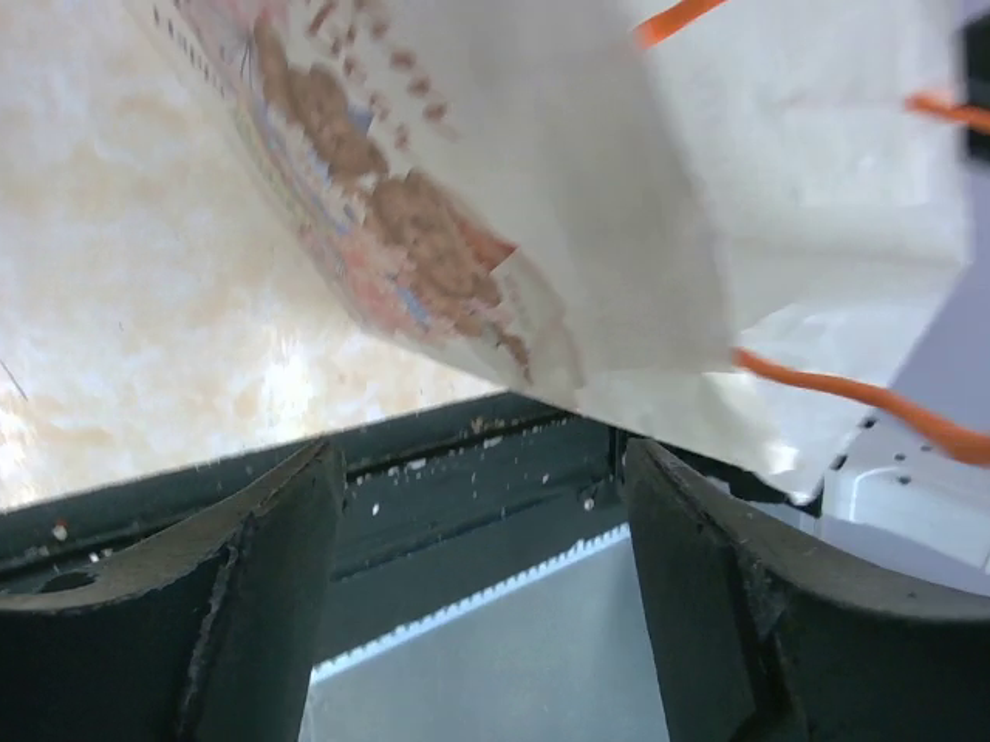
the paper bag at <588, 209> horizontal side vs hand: Right.
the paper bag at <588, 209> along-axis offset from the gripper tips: 5.7 cm.
